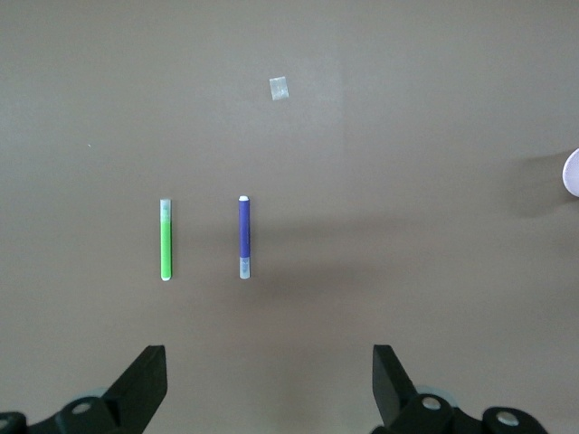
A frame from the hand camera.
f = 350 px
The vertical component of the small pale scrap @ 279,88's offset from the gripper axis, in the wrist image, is 22.5 centimetres up.
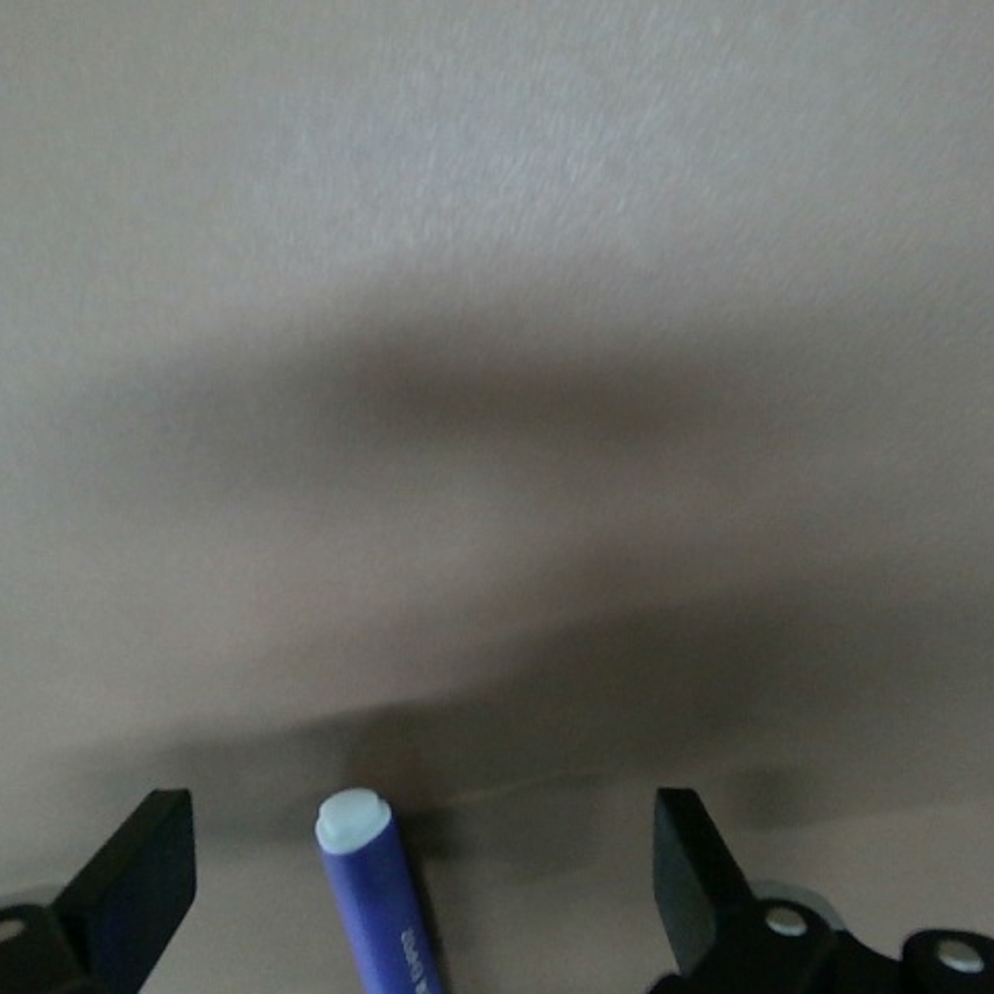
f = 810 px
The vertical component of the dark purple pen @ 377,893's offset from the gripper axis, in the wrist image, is 1.2 centimetres down.
